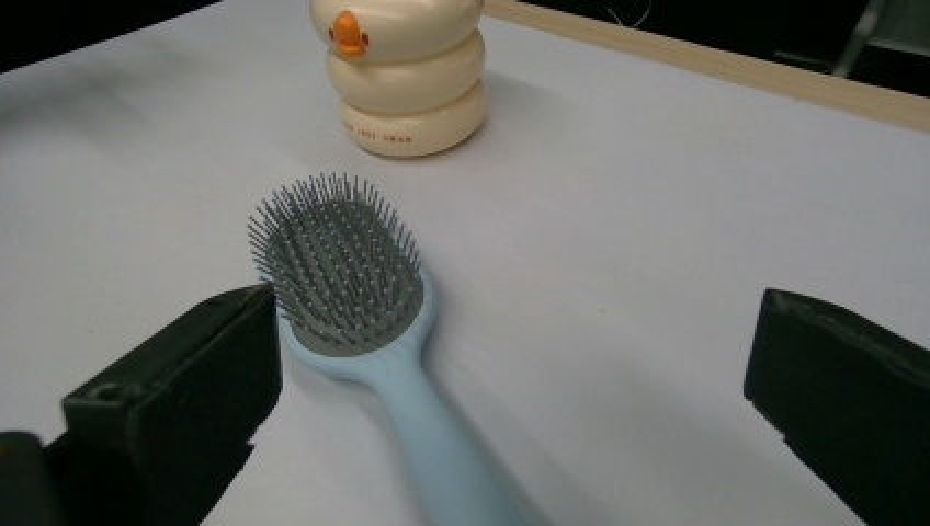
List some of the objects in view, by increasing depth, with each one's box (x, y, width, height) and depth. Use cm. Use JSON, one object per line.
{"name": "light blue hairbrush", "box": [250, 175, 279, 351], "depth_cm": 20.7}
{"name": "cream duck figurine", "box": [311, 0, 176, 158], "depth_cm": 27.3}

